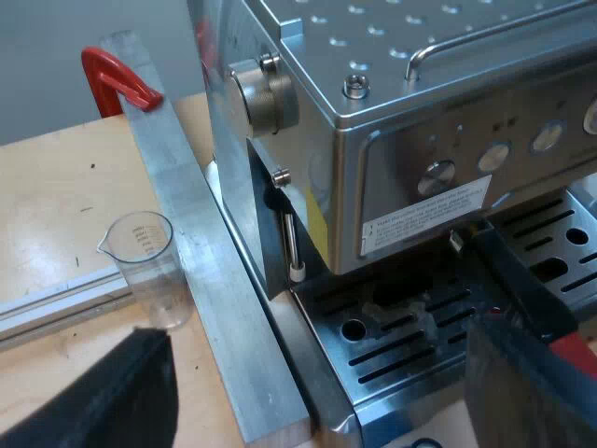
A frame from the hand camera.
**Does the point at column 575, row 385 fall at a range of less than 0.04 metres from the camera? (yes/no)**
No.

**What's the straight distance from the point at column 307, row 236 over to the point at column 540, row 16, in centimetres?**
24.3 centimetres.

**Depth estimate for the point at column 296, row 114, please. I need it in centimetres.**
24.9 centimetres.

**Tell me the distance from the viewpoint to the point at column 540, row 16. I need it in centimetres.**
22.1 centimetres.

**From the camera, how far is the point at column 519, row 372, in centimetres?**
9.3 centimetres.

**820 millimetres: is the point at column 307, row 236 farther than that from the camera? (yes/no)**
No.

